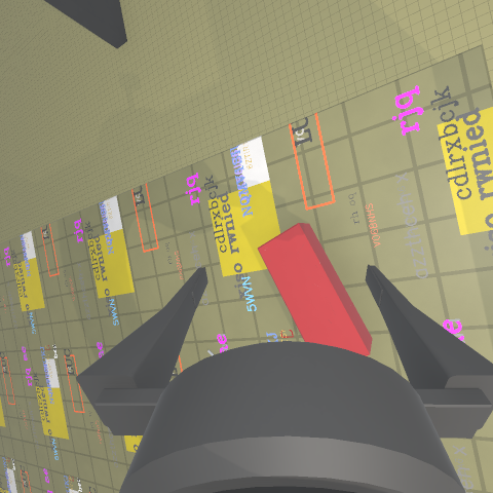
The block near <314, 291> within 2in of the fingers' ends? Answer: no
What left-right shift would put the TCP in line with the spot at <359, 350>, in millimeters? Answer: 64mm to the right
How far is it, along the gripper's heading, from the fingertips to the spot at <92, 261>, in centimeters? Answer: roughly 20.7cm
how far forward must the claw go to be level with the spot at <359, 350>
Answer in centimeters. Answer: roughly 1.3cm
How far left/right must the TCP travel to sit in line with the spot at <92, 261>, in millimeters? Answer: 303mm to the left
